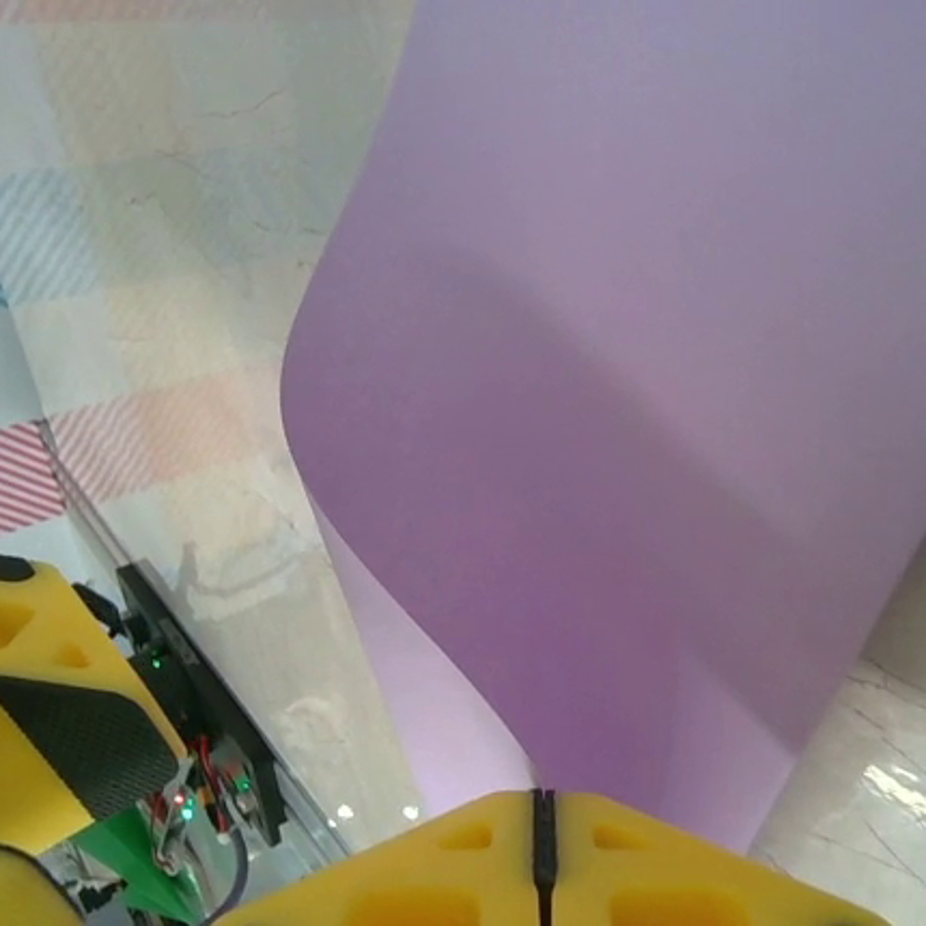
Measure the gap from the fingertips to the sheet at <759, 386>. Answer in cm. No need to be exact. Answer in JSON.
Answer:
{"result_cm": 6}
